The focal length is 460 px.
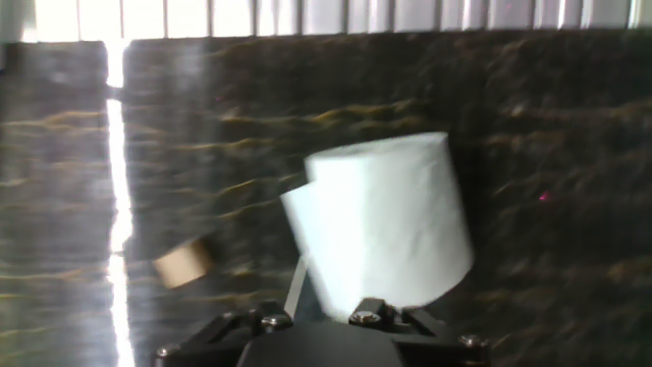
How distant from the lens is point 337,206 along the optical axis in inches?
13.80

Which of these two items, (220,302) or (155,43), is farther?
(220,302)

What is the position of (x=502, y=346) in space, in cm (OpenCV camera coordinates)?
(16.6, 15.9, 44.2)

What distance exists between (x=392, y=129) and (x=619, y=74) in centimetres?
19.9

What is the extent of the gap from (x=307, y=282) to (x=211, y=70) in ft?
0.708

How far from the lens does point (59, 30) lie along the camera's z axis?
1.379 feet

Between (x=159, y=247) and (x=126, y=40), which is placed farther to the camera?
(x=159, y=247)

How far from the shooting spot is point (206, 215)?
17.24 inches

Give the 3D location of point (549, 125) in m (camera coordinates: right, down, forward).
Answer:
(0.194, -0.047, 0.408)

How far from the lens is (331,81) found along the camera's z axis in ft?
1.355

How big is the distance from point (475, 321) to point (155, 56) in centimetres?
38.6

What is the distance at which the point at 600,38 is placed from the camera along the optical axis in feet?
1.294

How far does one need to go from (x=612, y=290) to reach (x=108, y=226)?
0.478 metres

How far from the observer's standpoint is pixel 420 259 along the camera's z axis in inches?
13.88

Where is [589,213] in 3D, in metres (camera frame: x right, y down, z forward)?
(0.235, 0.031, 0.418)

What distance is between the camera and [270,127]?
0.422 m

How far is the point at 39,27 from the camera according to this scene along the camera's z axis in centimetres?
42.1

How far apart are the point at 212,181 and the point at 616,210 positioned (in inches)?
14.55

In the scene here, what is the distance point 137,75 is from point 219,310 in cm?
23.5

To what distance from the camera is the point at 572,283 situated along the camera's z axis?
1.406 feet
